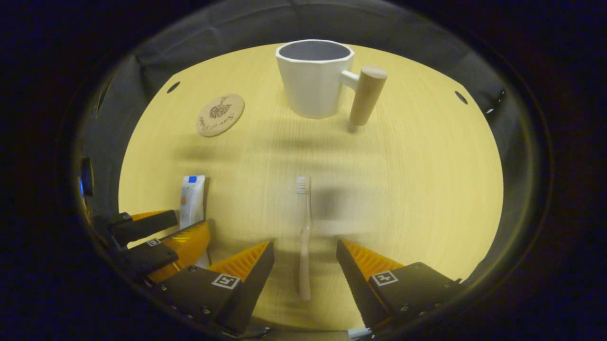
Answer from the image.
[request] How far does the camera sit from the wooden handle at (366, 94) in centimetres?
[reply] 10.9 cm.
[request] How far does the camera sit from the white cup at (314, 78) in centimetres?
[reply] 11.9 cm.
[request] How far does the camera sit from the pale toothbrush at (305, 237) in centimetres?
[reply] 15.9 cm.
[request] How far does the camera sit from pixel (338, 117) in centimetres?
[reply] 19.2 cm.
[request] How far does the camera sit from the round desktop at (417, 189) in centimetres?
[reply] 16.0 cm.
